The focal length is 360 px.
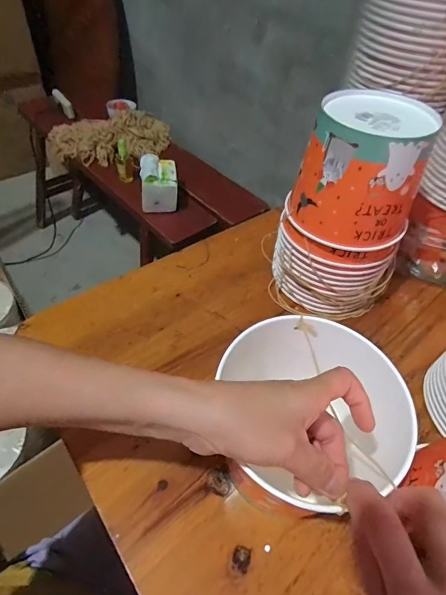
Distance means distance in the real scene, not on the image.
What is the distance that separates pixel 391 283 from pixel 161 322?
1.232 ft

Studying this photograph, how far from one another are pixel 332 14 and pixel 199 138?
0.675 meters

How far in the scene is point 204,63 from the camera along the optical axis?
4.087 feet

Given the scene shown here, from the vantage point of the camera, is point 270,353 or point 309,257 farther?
point 309,257

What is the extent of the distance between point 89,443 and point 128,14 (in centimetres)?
157.4

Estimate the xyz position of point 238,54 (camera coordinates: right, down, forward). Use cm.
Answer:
(4.7, -74.5, 110.6)

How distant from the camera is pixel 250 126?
3.941ft

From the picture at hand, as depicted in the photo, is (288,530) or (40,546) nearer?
(288,530)

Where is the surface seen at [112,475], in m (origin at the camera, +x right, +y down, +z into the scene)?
(-0.114, 0.183, 0.372)

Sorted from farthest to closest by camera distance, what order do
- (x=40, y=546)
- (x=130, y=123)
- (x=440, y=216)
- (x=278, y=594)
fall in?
(x=130, y=123) > (x=440, y=216) > (x=40, y=546) > (x=278, y=594)

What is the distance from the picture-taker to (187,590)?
317 millimetres

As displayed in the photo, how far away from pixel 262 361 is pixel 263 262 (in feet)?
0.906

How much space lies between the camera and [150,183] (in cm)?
90.8

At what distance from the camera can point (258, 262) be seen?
59.6 centimetres

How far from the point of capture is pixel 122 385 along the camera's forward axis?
237mm

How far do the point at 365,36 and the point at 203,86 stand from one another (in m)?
0.945

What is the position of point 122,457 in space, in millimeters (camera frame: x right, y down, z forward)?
(-107, 170, 384)

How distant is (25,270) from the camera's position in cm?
133.0

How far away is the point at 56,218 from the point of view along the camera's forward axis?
5.088 feet

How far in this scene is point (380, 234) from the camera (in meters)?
0.439

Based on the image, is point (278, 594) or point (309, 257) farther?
point (309, 257)

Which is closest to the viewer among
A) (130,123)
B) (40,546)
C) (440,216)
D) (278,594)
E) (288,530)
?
(278,594)

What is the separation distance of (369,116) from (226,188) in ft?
2.414
